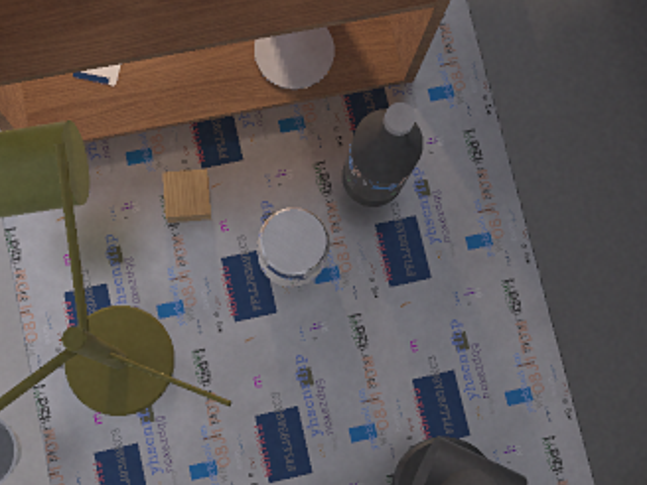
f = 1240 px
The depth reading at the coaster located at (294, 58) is 1.52 metres.
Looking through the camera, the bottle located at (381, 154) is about 1.30 metres away.
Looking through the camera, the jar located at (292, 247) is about 1.39 metres away.
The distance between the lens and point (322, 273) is 1.50 metres.
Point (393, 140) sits 1.26 metres from the camera.
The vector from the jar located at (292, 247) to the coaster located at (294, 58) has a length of 0.26 metres.
